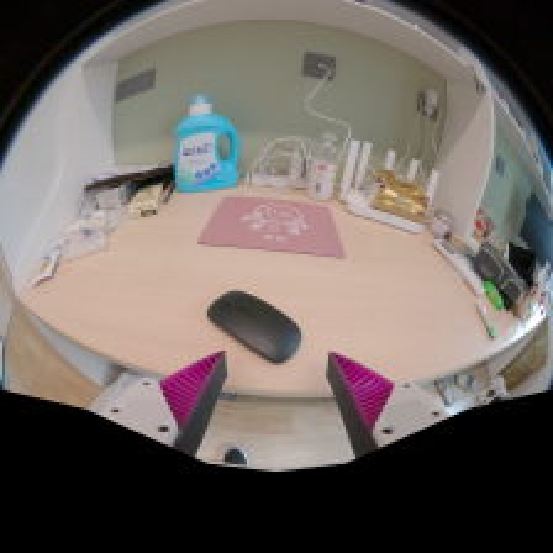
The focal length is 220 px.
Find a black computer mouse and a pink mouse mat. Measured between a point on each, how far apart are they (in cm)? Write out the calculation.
Black computer mouse: at (253, 324), depth ≈ 22.5 cm
Pink mouse mat: at (272, 228), depth ≈ 41.0 cm
Offset across the image ≈ 14.4 cm
Depth offset = 41.0 - 22.5 = 18.5 cm
Total distance = sqrt(offset across the image^2 + depth offset^2) = sqrt(14.4^2 + 18.5^2) = 23.4 cm
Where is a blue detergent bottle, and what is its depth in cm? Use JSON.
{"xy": [208, 146], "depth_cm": 45.2}
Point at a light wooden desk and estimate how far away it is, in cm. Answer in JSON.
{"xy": [149, 297], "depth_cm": 25.9}
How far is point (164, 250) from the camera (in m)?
0.336
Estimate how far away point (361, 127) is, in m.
0.493
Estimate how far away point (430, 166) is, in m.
0.534
